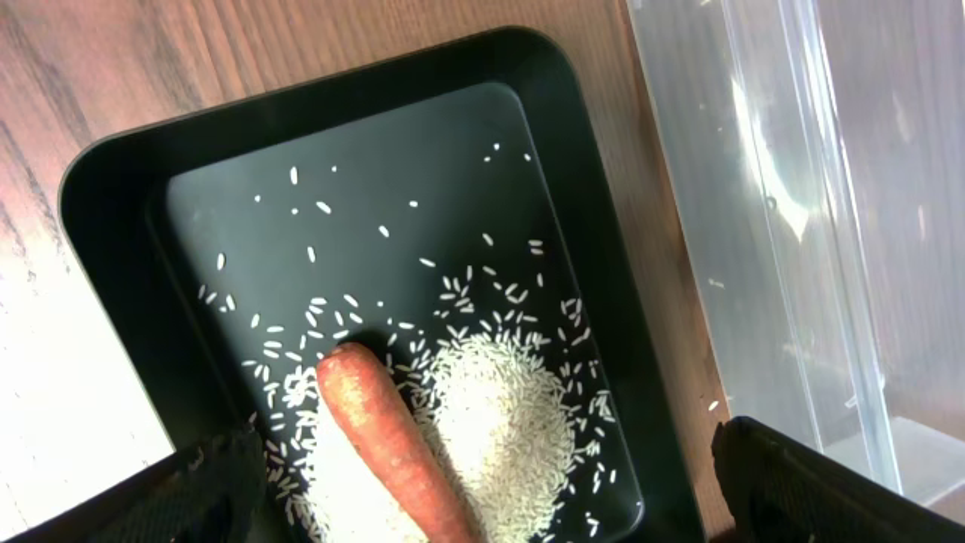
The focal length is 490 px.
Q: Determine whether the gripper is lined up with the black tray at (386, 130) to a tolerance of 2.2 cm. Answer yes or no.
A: no
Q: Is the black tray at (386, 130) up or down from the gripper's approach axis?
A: Shift up.
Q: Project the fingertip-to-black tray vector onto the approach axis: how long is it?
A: That'd be 14.9 cm.
